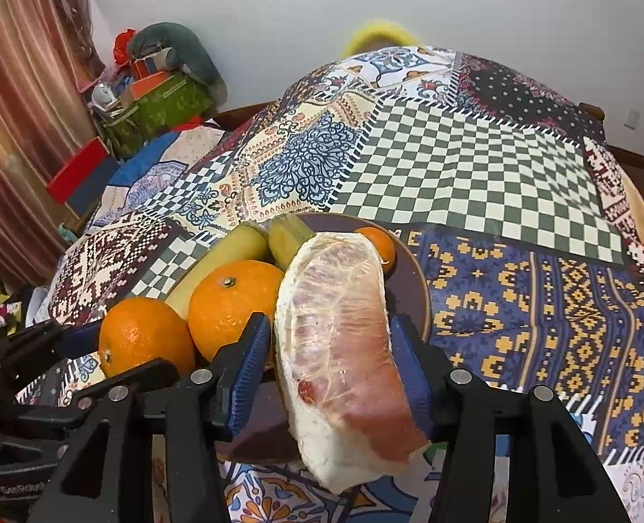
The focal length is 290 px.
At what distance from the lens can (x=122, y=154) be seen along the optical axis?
4.431 ft

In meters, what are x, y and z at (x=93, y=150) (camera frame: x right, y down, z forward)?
(-0.841, -0.394, 0.762)

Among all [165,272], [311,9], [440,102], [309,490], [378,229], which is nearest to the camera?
[309,490]

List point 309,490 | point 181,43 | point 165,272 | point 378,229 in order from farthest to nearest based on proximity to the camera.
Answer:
point 181,43 → point 165,272 → point 378,229 → point 309,490

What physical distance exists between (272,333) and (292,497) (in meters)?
0.09

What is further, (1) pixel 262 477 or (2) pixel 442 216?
(2) pixel 442 216

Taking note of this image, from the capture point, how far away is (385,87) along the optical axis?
1.062 feet

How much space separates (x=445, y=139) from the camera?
274 mm

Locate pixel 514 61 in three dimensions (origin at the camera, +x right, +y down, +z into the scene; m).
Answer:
(0.776, -0.800, 0.775)

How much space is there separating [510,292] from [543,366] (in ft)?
0.18

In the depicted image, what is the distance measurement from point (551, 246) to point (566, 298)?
0.05 m

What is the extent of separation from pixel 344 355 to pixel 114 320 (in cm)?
11.8

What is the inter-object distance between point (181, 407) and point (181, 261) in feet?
0.68

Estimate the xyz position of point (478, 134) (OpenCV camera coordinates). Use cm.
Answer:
(17.3, -13.9, 26.6)

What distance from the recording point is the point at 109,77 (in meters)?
1.13

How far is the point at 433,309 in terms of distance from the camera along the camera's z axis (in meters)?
0.17

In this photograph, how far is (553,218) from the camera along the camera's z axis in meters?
0.17

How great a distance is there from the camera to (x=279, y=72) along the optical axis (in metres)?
1.20

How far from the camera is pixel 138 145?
1.26 meters

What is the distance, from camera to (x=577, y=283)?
0.456 feet

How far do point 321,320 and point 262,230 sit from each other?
11.9 centimetres

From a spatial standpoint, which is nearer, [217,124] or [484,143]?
[484,143]
